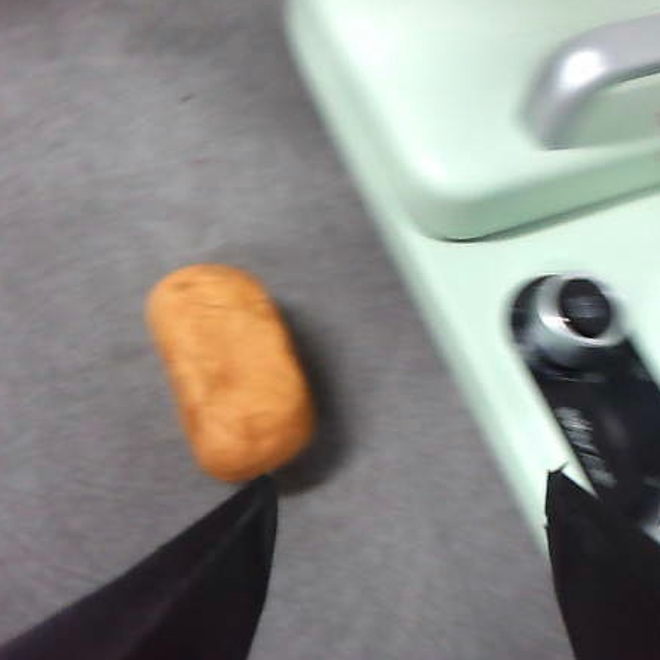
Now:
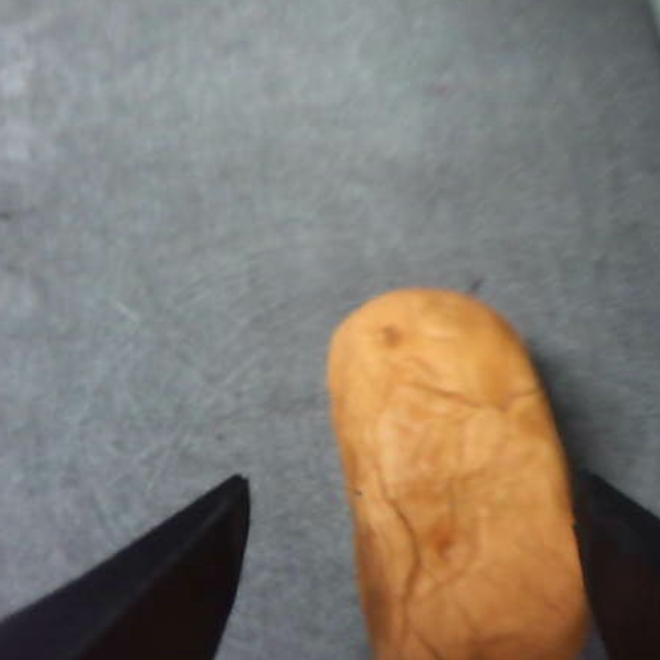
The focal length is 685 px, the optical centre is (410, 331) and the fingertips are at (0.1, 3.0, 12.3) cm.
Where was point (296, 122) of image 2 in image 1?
[107, 188]
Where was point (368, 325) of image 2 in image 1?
[168, 283]
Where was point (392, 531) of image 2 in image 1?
[193, 373]
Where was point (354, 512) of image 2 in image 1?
[171, 373]
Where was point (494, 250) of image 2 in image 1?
[247, 250]
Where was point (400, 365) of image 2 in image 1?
[188, 296]
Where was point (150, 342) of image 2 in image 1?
[24, 331]
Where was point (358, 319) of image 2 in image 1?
[162, 283]
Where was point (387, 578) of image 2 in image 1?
[194, 397]
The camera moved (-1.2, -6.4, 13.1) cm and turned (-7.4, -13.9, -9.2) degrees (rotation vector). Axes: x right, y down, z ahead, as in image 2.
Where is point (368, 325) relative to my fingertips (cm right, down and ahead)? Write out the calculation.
Match in image 1: (168, 283)
Lens distortion: small
With the camera's turn undone = (168, 283) rotated by (7.4, 13.9, 9.2) degrees = (357, 173)
Shift in y = 173 - 325 = -152 px
Pixels from centre = 173 - 331 = -158 px
Depth = (focal length · move down - pixels from centre · move ahead) / shift = (685 · (-6.4) - (-158) · 13.1) / (-152) = (-4384 - (-2069.8)) / (-152) = -2314.2 / (-152) = 15.2 cm
Right of the camera = (x - centre x) · depth / focal length = (368 - 410) · 15.2 / 685 = -0.9 cm
Down from the camera = (y - centre y) · depth / focal length = (325 - 331) · 15.2 / 685 = -0.1 cm
From the fingertips = (right, down, depth) - fingertips = (-0.9, -0.1, 15.2) - (0.1, 3.0, 12.3) = (-1.0, -3.1, 2.9) cm
Between the fingers? no
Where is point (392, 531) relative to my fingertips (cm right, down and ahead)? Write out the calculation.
Match in image 1: (193, 373)
Lens distortion: small
With the camera's turn undone = (193, 373) rotated by (7.4, 13.9, 9.2) degrees = (368, 264)
Shift in y = 264 - 531 = -267 px
Pixels from centre = 264 - 331 = -67 px
Depth = (focal length · move down - pixels from centre · move ahead) / shift = (685 · (-6.4) - (-67) · 13.1) / (-267) = (-4384 - (-877.7)) / (-267) = -3506.3 / (-267) = 13.1 cm
Right of the camera = (x - centre x) · depth / focal length = (392 - 410) · 13.1 / 685 = -0.3 cm
Down from the camera = (y - centre y) · depth / focal length = (531 - 331) · 13.1 / 685 = 3.8 cm
From the fingertips = (right, down, depth) - fingertips = (-0.3, 3.8, 13.1) - (0.1, 3.0, 12.3) = (-0.4, 0.8, 0.8) cm
Between the fingers? maybe
